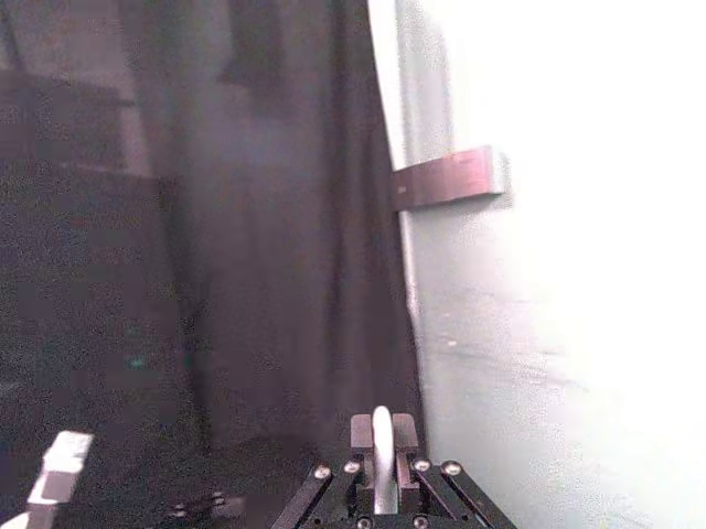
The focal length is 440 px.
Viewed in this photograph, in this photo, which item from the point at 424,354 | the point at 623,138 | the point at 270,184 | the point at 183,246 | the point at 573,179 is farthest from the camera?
the point at 424,354

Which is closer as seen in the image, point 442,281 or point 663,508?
point 663,508

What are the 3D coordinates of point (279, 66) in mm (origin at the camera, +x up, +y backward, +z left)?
(415, -902, 152)

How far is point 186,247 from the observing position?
0.856 metres

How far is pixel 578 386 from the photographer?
0.702 meters

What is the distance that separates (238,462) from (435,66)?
877 mm

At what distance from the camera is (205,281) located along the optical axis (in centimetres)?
87.8

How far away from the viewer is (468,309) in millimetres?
872

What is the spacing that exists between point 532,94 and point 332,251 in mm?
493

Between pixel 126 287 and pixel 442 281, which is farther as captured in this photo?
pixel 442 281

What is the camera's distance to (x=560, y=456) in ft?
2.423

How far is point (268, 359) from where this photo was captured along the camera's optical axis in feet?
3.100

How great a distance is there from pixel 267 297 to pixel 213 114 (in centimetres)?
38.8

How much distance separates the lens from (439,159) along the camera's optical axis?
837 mm

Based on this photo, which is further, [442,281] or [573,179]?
[442,281]

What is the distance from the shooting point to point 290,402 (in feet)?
3.181

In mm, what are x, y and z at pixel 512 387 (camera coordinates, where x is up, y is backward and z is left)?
(-228, -805, -297)

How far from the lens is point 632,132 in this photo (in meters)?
0.599

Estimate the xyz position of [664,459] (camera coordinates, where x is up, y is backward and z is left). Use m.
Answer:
(-0.275, -0.610, -0.442)

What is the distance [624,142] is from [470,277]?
0.352 meters

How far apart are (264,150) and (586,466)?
2.713 feet

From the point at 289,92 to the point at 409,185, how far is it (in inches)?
12.65

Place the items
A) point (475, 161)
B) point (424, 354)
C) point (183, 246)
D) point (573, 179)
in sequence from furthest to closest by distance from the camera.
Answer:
point (424, 354) > point (183, 246) > point (475, 161) > point (573, 179)
